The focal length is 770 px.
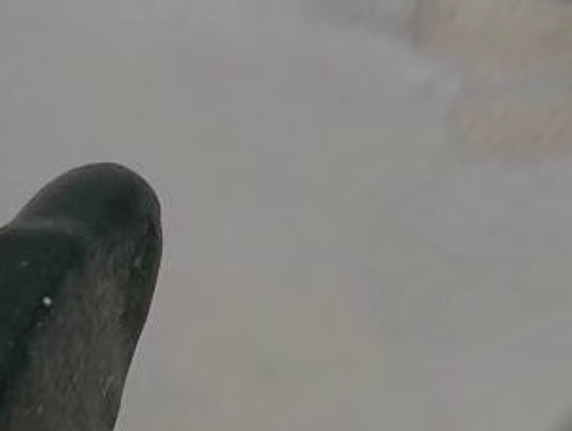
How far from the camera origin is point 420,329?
23.7 cm

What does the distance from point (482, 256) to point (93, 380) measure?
158 mm

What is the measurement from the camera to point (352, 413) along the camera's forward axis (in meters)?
0.26

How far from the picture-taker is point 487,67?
0.624ft

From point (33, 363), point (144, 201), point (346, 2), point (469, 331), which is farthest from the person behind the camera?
point (469, 331)

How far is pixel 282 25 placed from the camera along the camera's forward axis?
192 millimetres

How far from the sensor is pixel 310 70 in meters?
0.20

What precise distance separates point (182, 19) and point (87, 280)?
0.13 meters

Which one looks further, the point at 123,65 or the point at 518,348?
the point at 518,348

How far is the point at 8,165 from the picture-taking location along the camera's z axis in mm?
224

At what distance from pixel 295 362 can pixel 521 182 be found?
0.09 meters

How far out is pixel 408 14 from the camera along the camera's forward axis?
186mm

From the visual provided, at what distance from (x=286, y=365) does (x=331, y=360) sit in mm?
15

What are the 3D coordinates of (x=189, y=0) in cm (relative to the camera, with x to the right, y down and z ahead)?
(-2.4, -5.4, 19.2)

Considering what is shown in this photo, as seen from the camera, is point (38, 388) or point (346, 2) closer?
point (38, 388)

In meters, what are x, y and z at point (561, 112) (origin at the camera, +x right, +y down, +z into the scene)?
(0.072, -0.027, 0.194)

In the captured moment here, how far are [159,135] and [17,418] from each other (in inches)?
6.06

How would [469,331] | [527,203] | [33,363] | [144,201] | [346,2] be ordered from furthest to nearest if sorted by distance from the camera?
[469,331] > [527,203] > [346,2] > [144,201] > [33,363]

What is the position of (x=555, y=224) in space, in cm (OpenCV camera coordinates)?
(7.6, 0.2, 21.1)

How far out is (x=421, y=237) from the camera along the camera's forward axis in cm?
21.9

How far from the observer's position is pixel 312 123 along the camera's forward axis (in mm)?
205

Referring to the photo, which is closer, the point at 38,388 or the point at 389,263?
the point at 38,388

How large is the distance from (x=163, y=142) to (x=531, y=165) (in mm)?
101
